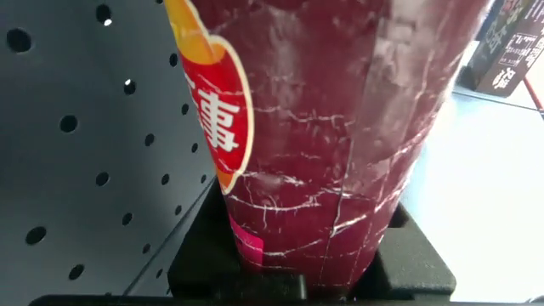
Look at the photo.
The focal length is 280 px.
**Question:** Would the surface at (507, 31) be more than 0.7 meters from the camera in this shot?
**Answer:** no

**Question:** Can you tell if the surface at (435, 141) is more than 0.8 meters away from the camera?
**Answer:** no

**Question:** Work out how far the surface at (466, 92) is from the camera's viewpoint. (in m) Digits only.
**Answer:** 0.435

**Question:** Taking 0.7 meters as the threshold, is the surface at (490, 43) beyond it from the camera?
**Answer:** no

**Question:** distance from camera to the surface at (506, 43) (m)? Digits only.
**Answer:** 0.369

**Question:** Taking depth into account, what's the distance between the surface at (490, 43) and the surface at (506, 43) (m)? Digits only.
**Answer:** 0.028

